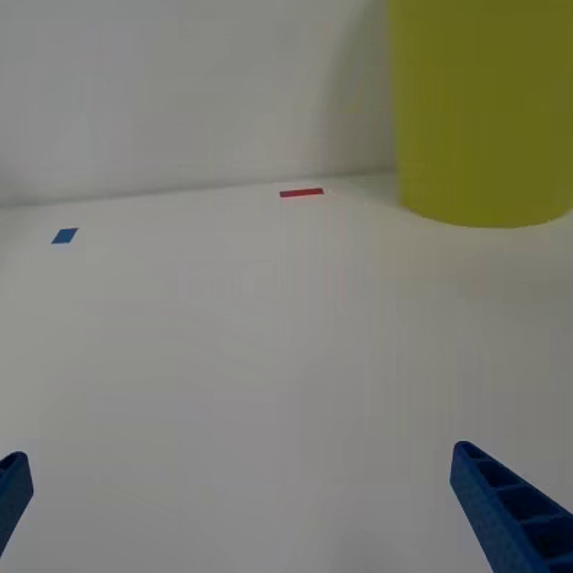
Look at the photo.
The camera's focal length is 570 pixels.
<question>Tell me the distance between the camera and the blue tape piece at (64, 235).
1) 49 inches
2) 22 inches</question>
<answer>2) 22 inches</answer>
